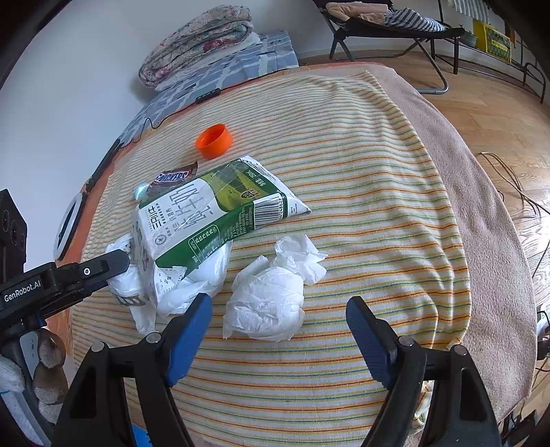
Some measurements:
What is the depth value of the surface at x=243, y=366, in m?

0.136 meters or so.

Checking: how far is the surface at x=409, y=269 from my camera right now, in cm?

I'd say 12.7 centimeters.

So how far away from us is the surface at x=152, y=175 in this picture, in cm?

The surface at x=152, y=175 sits about 29.0 centimeters away.

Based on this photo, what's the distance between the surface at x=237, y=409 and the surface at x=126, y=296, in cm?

It's about 12.7 centimeters.

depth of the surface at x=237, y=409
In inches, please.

Roughly 4.7 inches from the viewpoint.

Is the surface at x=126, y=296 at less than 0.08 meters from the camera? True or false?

False.

